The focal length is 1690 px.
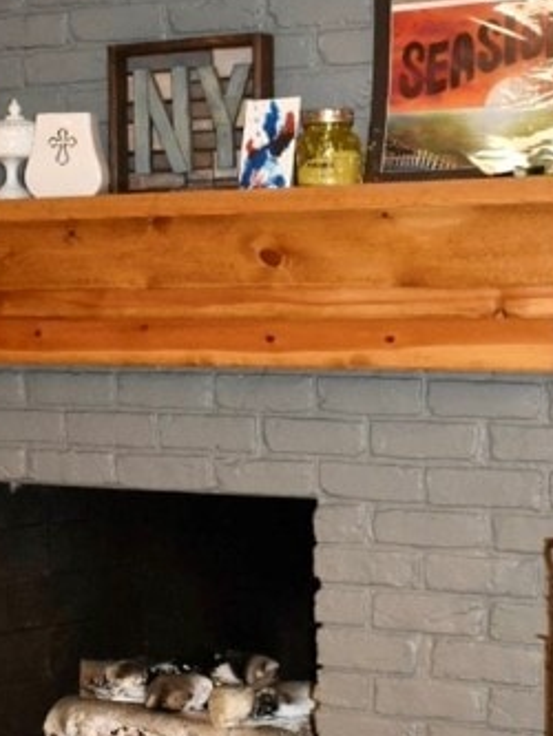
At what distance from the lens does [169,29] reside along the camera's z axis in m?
3.15

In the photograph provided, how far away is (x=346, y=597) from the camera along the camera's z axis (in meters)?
3.04

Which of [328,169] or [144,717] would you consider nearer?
[328,169]

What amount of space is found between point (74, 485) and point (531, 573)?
38.1 inches

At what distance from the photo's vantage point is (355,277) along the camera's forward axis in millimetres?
2825

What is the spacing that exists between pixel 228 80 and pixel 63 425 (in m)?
0.76

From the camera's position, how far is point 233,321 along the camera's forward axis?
2.96m

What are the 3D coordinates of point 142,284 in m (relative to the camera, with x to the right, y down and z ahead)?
(-0.24, -0.15, 3.01)

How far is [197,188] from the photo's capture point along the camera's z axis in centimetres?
307

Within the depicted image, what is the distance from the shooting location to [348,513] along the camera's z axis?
119 inches

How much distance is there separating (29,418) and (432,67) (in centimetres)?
108

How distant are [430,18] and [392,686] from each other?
1.17 meters

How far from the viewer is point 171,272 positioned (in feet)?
9.78

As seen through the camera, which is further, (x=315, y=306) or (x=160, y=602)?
(x=160, y=602)

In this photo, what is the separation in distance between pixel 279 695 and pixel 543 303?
1.18 metres

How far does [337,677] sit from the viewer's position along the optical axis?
10.0ft

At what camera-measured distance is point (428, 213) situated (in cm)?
276

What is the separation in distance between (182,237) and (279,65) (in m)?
0.37

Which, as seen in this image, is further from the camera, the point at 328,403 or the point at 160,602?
the point at 160,602

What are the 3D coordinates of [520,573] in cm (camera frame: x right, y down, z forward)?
(42, 35, 290)

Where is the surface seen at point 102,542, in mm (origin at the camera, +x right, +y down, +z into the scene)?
(-383, 385, 3701)
